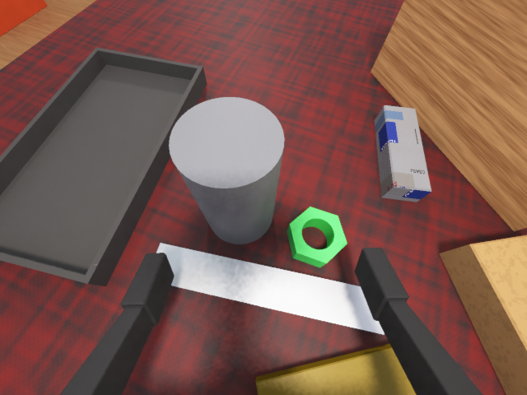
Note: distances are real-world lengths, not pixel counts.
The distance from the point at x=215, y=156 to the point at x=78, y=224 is 10.5 centimetres.
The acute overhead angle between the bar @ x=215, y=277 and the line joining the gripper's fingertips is 13°.
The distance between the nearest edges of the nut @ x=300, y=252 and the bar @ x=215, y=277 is 0.6 centimetres.
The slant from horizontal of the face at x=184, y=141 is 0°.
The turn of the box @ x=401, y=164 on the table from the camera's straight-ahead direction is 5°.
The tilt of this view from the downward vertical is 26°.
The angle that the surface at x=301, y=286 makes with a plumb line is 90°.
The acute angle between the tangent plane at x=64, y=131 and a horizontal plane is 0°.
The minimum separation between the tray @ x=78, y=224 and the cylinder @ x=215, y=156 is 3.6 centimetres.
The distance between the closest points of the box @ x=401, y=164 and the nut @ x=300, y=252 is 3.7 centimetres.
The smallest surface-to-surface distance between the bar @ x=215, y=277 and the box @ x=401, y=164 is 5.4 centimetres.
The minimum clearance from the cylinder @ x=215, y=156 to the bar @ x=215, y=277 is 0.9 centimetres.
